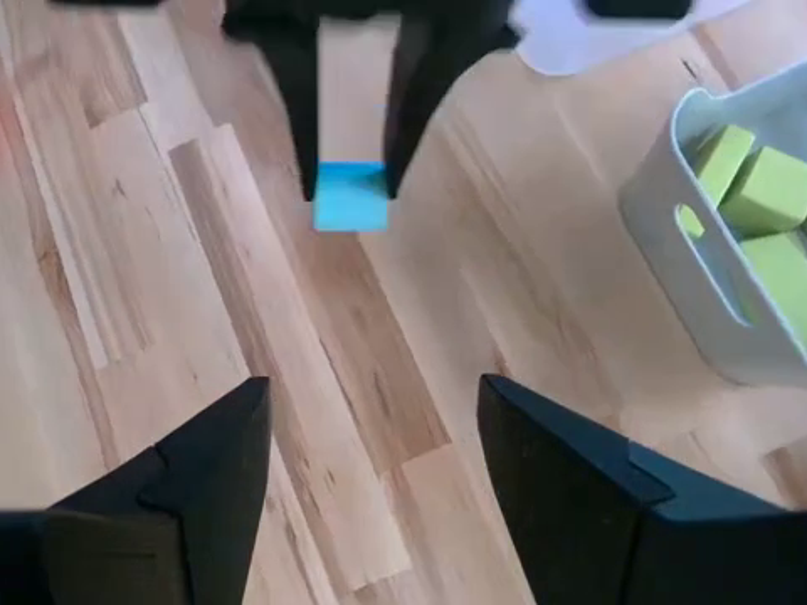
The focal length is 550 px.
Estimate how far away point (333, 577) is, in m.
0.286
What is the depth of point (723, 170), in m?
0.265
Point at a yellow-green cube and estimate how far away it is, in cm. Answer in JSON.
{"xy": [765, 207], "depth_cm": 26.0}
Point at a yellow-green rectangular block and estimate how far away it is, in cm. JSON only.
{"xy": [777, 257], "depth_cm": 26.7}
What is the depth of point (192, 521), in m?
0.063
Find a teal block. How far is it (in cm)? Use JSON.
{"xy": [350, 204], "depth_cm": 22.0}
